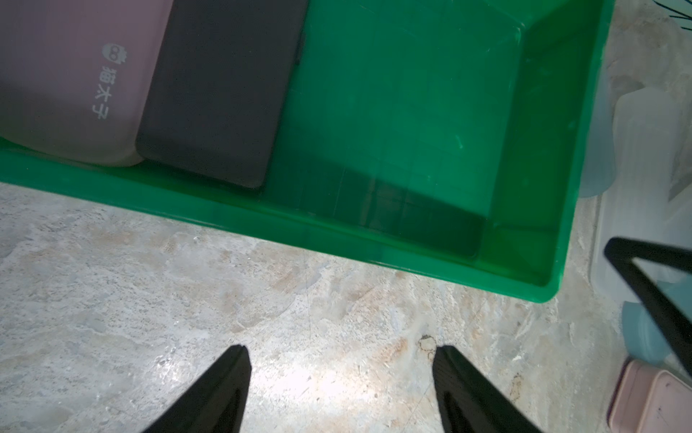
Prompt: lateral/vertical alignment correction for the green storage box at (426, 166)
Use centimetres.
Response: 7.1 centimetres right and 3.2 centimetres up to line up with the green storage box at (426, 166).

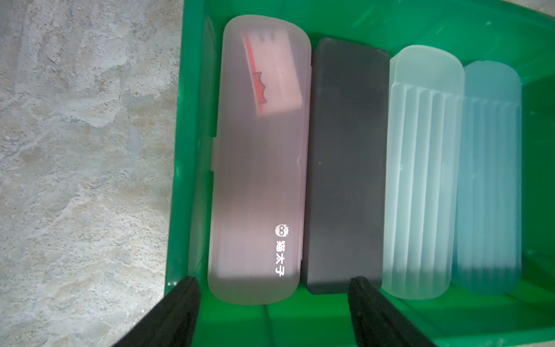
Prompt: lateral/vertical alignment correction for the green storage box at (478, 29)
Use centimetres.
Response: 16.3 centimetres right and 11.5 centimetres up to line up with the green storage box at (478, 29).

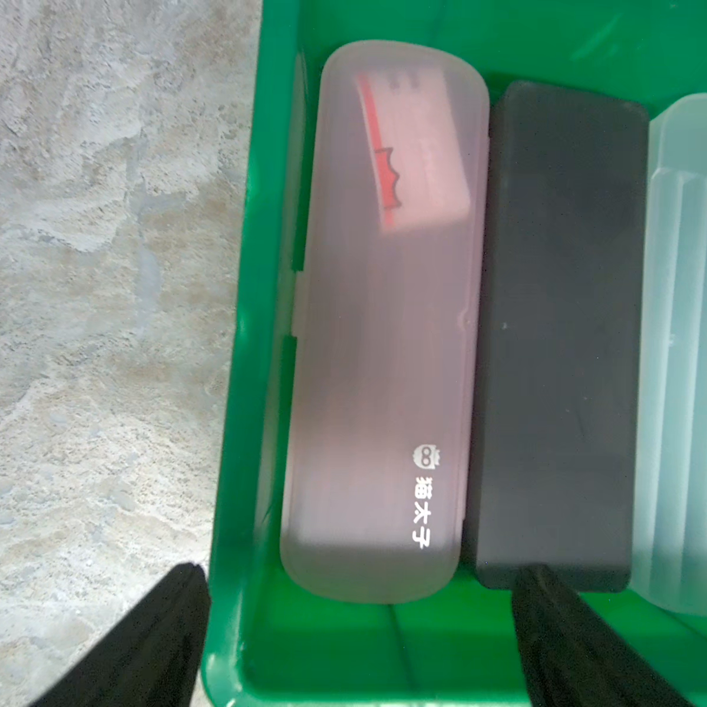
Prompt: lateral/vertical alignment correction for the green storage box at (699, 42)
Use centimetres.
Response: 13.1 centimetres right and 12.1 centimetres up to line up with the green storage box at (699, 42).

